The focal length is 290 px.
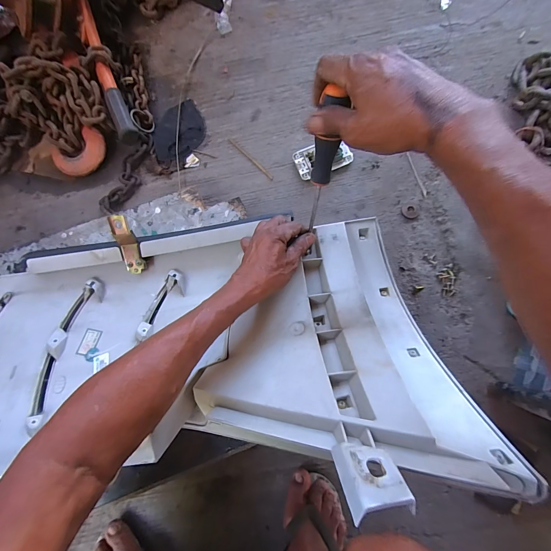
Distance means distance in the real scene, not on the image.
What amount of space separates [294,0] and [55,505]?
908 mm

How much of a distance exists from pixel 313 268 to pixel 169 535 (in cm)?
51.1

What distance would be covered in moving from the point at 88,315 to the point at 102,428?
25.5cm

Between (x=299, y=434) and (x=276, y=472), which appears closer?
(x=299, y=434)

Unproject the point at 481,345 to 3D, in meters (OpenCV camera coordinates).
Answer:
(0.364, 0.124, 0.520)

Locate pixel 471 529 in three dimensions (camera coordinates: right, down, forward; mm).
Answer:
(322, 418, 482)

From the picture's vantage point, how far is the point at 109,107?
0.585 meters

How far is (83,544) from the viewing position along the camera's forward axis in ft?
1.639

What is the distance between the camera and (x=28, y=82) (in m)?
0.560

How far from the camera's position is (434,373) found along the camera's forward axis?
14.29 inches

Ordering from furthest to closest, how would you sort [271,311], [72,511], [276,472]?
[276,472], [271,311], [72,511]

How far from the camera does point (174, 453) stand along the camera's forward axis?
46.1cm

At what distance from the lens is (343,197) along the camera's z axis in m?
0.586

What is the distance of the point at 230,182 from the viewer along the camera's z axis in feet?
1.985

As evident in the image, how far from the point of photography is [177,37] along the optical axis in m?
0.649

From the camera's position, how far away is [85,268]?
1.490 feet

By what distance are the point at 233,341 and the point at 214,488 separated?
29.5 cm

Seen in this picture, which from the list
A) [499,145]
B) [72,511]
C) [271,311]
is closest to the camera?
[499,145]

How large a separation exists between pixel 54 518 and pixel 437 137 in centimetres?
37.9

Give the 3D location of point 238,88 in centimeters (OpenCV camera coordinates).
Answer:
(-8.0, -40.3, 63.1)

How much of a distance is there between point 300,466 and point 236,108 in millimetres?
707

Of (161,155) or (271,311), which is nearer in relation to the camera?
(271,311)

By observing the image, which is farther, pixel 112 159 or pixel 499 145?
pixel 112 159
